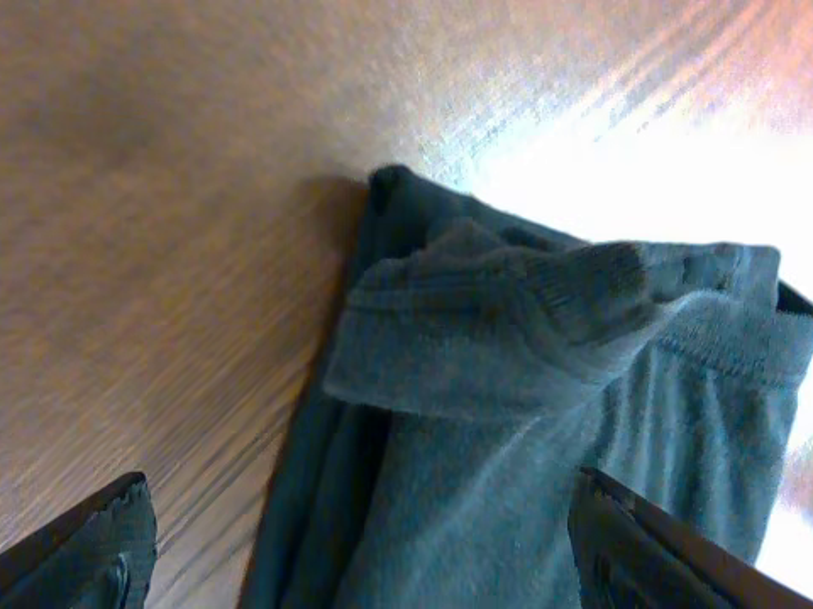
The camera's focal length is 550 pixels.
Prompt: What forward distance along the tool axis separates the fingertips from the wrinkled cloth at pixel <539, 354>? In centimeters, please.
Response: 3.6

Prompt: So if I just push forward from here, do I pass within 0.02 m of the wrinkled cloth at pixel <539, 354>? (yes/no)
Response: No

